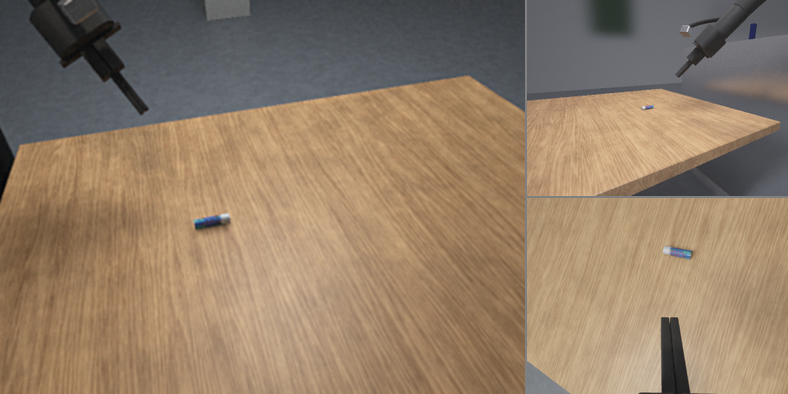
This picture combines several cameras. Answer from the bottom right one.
In this image, the depth of the spot at (779, 385) is roughly 0.214 m.
Out of the spot at (552, 386) and the battery at (678, 252), closest to the camera is the battery at (678, 252).
The camera is separated from the spot at (787, 347) by 0.217 m.
Measured point to point, the spot at (539, 219) and the battery at (678, 252) are 0.423 m apart.
The vector from the spot at (779, 385) to the spot at (660, 199) has a length of 0.355 m.
Measured point to point, the spot at (552, 386) and the spot at (787, 347) are 1.388 m apart.
From the spot at (656, 304) to the spot at (690, 265) it is 0.090 m.
Of the spot at (656, 304) and the spot at (539, 219), the more distant from the viewpoint is the spot at (539, 219).
